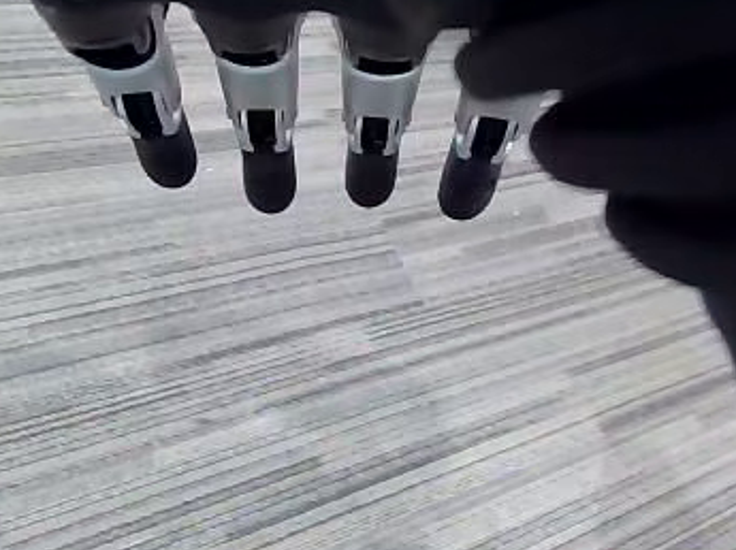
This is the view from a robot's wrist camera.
How far is the surface at <457, 207> from where the picture was taken? Tell me briefly.
Answer: In camera coordinates, the surface at <457, 207> has a depth of 18.7 cm.
what depth is the surface at <107, 504> at
Tell me briefly.
Answer: Seen from the camera, the surface at <107, 504> lies at a depth of 53.5 cm.
Length of the straight line joining the surface at <555, 109> and the surface at <457, 207>? Tell me briefly.
Answer: The real-world distance between the surface at <555, 109> and the surface at <457, 207> is approximately 9.8 cm.
